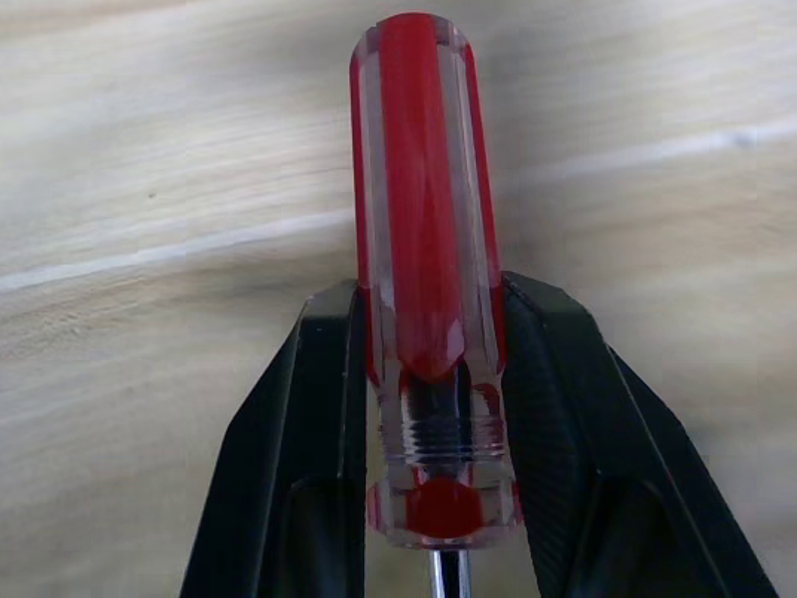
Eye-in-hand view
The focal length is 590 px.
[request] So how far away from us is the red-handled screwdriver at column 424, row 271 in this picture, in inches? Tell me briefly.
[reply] The red-handled screwdriver at column 424, row 271 appears at a camera distance of 3.5 inches.
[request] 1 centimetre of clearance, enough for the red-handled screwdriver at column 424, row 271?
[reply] no
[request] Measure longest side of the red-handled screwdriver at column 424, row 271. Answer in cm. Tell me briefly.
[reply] Judging from the image, the red-handled screwdriver at column 424, row 271 is about 8.5 centimetres long.
